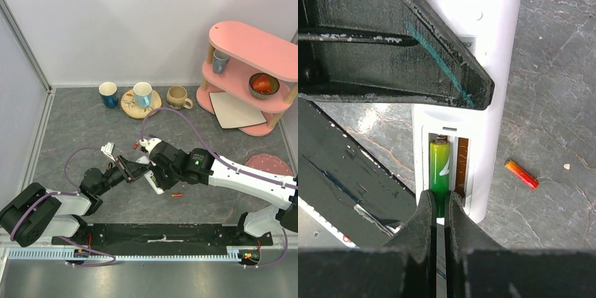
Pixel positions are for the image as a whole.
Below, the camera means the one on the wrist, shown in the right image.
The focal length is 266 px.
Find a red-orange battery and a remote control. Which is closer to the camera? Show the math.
Red-orange battery: pixel (521, 174), depth ≈ 29.1 cm
Remote control: pixel (491, 102), depth ≈ 10.8 cm
Compare the depths: 10.8 < 29.1
Closer to the camera: remote control
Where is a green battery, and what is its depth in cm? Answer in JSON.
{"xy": [440, 169], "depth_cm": 13.5}
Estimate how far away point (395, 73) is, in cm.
10.7
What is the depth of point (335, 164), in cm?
33.2
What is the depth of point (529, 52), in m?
0.26
